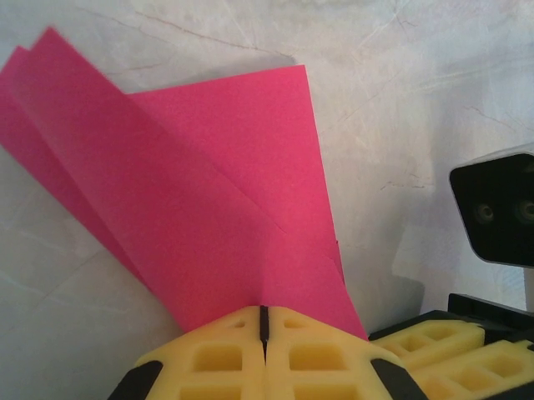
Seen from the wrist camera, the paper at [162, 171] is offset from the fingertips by two centimetres to the left.
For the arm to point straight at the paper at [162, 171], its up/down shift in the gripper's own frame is five centimetres up.
